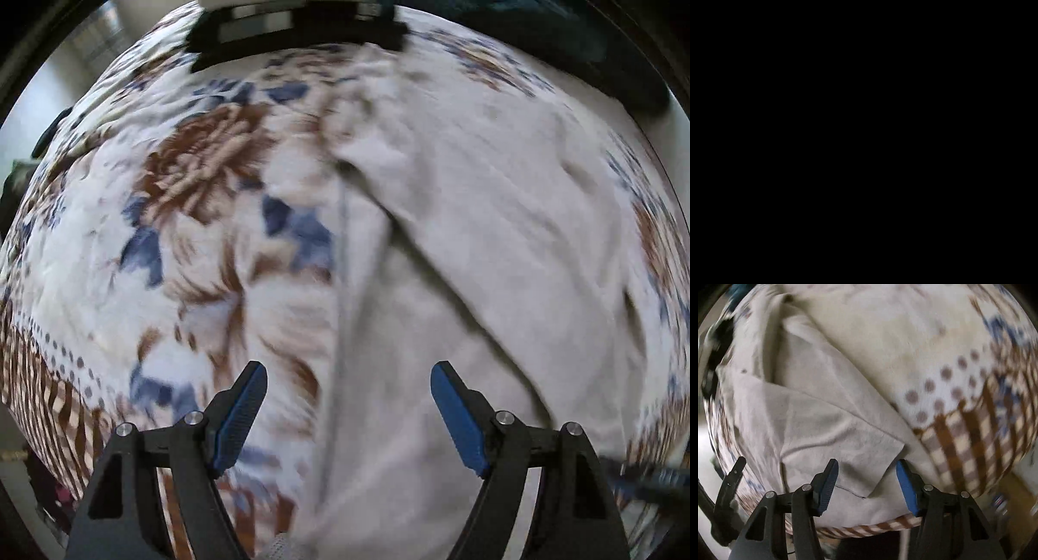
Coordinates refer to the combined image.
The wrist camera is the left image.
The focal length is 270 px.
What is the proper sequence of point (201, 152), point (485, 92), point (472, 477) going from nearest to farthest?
point (472, 477)
point (201, 152)
point (485, 92)

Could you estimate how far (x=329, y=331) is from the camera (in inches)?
5.36

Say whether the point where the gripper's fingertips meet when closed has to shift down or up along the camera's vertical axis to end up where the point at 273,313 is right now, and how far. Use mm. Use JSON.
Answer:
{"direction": "up", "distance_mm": 22}

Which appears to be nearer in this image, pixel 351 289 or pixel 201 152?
pixel 351 289

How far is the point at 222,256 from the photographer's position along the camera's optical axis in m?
0.152

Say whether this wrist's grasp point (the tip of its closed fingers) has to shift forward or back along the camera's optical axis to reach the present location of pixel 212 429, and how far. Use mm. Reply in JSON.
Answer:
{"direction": "back", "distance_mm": 67}

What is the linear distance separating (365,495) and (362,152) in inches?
8.67

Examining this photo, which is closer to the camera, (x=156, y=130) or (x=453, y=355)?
(x=453, y=355)

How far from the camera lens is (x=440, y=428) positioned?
117mm

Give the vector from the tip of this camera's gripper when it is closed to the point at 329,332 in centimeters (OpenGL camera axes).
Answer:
(-0.9, 1.3, -0.6)

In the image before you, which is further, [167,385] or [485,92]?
[485,92]

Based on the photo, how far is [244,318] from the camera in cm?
14.2

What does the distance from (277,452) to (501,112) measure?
35.7cm

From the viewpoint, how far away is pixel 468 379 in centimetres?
12.4

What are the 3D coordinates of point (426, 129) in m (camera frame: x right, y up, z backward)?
(0.065, 0.132, -0.178)

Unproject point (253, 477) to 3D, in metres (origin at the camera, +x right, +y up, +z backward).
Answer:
(-0.055, -0.108, -0.118)

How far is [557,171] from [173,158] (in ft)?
1.193

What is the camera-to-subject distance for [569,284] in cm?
13.2

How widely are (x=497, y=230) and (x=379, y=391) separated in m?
0.124

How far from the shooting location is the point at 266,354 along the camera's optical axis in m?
0.137

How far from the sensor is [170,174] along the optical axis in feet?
0.554

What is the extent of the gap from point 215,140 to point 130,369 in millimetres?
193

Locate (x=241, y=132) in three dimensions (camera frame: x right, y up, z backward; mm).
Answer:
(-88, 134, -180)

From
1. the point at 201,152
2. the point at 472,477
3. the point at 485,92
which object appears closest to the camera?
the point at 472,477

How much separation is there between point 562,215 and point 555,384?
0.131 metres

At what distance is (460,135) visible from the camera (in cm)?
17.8

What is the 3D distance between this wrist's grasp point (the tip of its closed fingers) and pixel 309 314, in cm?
3.2
